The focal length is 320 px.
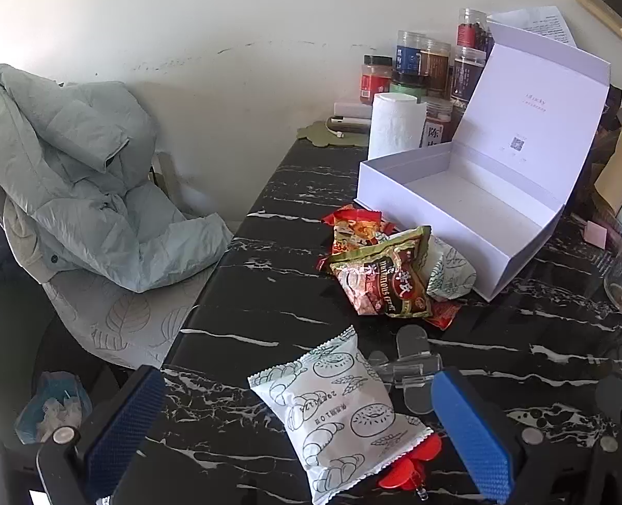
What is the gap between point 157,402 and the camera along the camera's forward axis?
9.5 centimetres

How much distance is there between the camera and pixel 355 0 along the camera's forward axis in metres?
0.52

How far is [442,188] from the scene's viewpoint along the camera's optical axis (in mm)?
465

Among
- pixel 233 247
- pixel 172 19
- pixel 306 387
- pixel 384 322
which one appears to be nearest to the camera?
pixel 306 387

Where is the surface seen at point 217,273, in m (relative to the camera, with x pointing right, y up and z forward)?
(-0.099, -0.022, 0.327)

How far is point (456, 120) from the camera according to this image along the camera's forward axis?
19.52 inches

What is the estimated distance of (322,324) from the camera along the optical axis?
275 mm

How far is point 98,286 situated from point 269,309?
0.54 m

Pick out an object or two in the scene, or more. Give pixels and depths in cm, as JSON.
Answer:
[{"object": "red clip", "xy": [408, 469], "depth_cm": 15.7}, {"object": "grey jacket", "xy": [72, 174], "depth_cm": 55.2}, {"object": "paper roll", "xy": [395, 124], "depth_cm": 42.8}, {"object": "black marble table", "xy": [258, 272], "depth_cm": 32.6}, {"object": "open white box", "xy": [465, 199], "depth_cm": 44.2}, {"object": "white snack packet", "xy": [342, 415], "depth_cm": 17.3}]

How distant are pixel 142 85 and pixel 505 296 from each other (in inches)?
37.13

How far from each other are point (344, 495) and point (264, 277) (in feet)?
0.72

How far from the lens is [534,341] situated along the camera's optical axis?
25.2cm

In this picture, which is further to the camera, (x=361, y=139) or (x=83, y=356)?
(x=83, y=356)

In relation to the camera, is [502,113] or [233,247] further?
[502,113]

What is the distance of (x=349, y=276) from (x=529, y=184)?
346 millimetres

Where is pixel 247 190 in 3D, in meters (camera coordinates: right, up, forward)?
(-0.180, 0.178, 0.878)

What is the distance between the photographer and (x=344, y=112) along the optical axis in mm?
627

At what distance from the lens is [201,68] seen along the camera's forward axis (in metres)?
0.67
